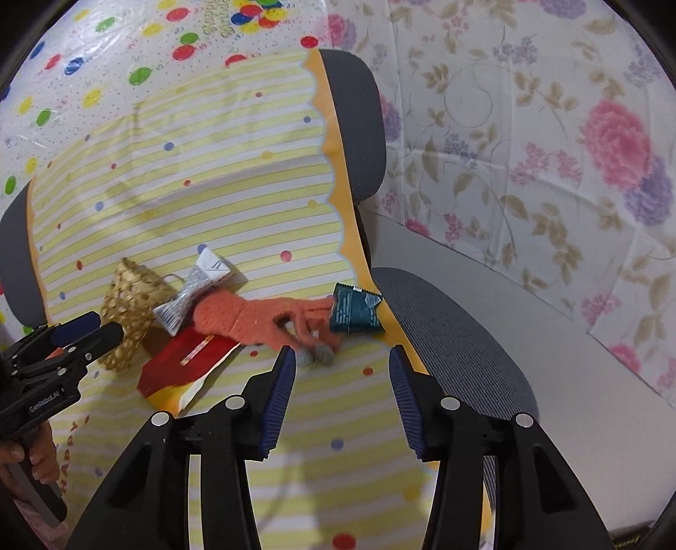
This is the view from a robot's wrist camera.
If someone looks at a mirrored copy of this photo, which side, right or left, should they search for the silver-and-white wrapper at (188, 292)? right
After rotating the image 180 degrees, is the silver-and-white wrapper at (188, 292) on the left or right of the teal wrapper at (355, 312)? right
